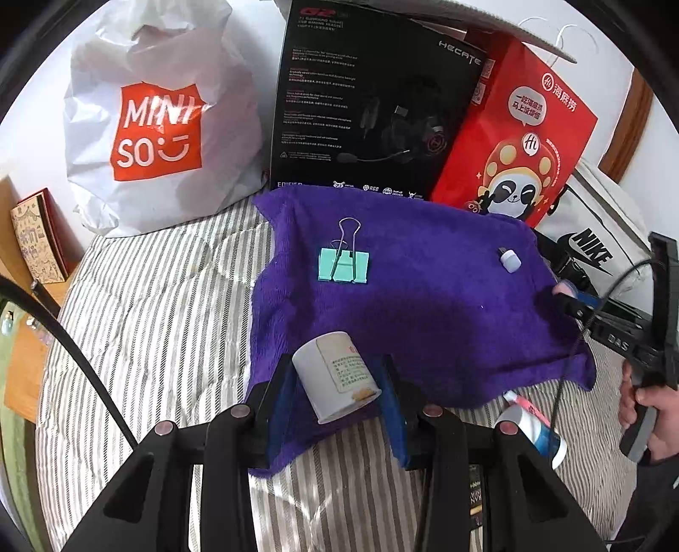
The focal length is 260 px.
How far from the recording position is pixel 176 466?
5.4cm

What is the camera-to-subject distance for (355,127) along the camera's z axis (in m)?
0.232

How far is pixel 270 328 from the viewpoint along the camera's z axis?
0.151m

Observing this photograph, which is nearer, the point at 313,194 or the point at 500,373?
the point at 500,373

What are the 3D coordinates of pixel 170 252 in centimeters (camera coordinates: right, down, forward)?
(-16.2, -4.1, 21.7)

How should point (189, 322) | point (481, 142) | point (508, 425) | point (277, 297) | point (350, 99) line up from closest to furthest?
1. point (508, 425)
2. point (277, 297)
3. point (189, 322)
4. point (350, 99)
5. point (481, 142)

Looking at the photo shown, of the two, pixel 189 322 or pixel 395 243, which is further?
pixel 395 243

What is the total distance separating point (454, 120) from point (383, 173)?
4.37 inches

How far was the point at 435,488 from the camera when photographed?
0.154 ft

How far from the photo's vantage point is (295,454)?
14.0 centimetres

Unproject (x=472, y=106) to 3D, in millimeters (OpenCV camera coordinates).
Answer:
(154, -213, 206)

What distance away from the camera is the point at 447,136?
0.243 m

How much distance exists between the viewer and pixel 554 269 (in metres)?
0.327

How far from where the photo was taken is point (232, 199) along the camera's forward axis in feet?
0.854

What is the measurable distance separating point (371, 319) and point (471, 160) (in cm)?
23.4

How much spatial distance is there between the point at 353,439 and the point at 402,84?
12.41 inches

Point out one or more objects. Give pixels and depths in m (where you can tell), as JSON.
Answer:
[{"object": "white cylindrical container", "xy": [335, 382], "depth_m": 0.096}, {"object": "pink tube", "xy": [526, 407]}, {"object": "purple towel", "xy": [424, 306], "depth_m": 0.224}, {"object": "blue-and-white bottle", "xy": [534, 429], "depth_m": 0.135}, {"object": "mint binder clip", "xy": [343, 265], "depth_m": 0.217}, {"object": "white shopping bag", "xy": [161, 127], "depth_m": 0.130}]

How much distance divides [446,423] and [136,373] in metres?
0.202
